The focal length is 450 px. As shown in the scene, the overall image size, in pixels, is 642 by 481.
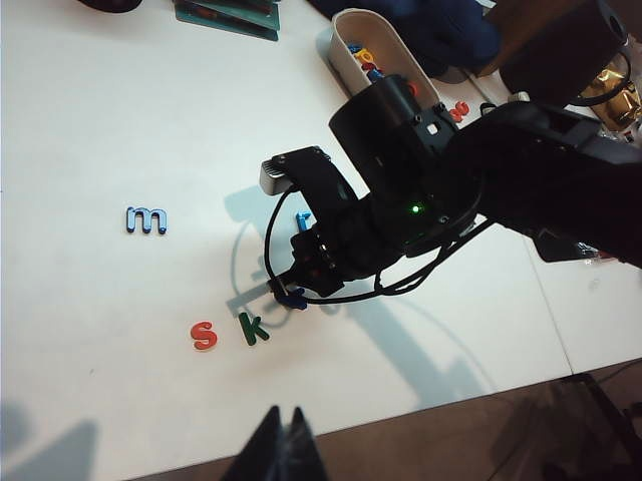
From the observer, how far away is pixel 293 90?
0.58 meters

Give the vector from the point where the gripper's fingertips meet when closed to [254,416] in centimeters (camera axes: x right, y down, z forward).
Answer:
(-5.7, 11.5, 30.5)

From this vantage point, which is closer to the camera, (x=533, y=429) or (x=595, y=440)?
(x=533, y=429)

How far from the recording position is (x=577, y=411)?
1624 millimetres

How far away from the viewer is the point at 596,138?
9.65 inches

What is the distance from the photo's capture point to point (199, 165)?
47.3 cm

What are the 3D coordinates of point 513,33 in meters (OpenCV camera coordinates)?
(0.289, -0.329, 0.723)

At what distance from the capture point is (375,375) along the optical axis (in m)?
0.47

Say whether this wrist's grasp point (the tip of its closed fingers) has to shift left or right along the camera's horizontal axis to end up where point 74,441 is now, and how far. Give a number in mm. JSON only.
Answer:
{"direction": "left", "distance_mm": 177}

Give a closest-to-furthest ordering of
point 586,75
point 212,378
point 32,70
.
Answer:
point 212,378 < point 32,70 < point 586,75

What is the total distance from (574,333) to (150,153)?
0.60 m

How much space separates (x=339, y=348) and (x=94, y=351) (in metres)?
0.22

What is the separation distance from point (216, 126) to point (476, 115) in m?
0.45

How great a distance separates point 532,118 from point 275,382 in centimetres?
30.6

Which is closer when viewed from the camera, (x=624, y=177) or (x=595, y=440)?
(x=624, y=177)

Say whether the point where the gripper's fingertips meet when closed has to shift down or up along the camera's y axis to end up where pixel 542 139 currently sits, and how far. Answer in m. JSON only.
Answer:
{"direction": "up", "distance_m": 0.090}

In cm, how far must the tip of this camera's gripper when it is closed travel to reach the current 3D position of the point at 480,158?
20.4

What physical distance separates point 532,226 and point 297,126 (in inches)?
14.36

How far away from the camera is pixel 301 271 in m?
0.37

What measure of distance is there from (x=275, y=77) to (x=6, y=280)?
371 millimetres

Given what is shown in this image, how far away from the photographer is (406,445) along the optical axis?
1.27m

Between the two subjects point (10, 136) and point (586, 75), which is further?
point (586, 75)

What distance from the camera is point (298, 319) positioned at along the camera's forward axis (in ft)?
1.50

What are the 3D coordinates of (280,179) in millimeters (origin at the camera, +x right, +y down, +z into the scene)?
(-42, -53, 390)

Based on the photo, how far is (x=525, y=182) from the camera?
0.25m

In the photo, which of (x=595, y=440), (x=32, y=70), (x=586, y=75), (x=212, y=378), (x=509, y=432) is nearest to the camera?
(x=212, y=378)

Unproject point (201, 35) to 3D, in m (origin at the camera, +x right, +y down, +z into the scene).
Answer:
(-0.153, -0.246, 0.545)
